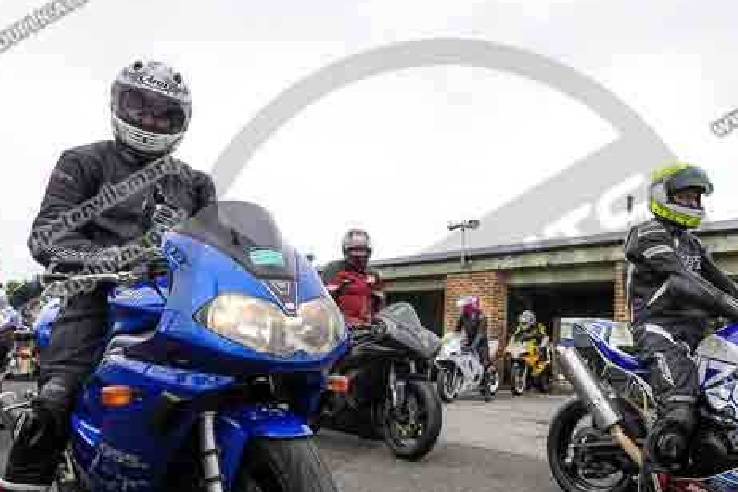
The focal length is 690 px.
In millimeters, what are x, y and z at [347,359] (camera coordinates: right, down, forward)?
(-174, 964, 5831)

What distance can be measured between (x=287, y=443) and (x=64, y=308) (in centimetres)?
124

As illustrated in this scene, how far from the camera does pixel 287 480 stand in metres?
1.82

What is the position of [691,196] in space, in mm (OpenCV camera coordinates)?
(1776, -273, 3673)

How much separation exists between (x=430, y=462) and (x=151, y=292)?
3485 mm

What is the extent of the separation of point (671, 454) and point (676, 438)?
82 mm

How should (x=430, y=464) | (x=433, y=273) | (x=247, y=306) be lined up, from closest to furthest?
(x=247, y=306) → (x=430, y=464) → (x=433, y=273)

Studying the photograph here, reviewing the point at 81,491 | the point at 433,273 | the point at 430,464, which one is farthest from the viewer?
the point at 433,273

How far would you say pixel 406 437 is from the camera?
545cm

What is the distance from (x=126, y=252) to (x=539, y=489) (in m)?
3.07

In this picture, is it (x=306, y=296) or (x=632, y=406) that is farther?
(x=632, y=406)

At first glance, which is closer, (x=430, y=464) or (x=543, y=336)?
(x=430, y=464)

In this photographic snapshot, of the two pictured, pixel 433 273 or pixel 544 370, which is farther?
pixel 433 273

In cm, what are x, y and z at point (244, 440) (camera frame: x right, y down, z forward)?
(-34, 54, 193)

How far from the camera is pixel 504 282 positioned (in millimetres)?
15634

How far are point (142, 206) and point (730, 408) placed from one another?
9.22 feet

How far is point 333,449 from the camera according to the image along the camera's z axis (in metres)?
5.75

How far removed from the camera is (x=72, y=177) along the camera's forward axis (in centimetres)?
284

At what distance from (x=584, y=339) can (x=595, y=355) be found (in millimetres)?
121

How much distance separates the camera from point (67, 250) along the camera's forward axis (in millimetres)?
2561

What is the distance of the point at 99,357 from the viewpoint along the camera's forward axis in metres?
2.59

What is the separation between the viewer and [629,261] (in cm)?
379

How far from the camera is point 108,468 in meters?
2.23
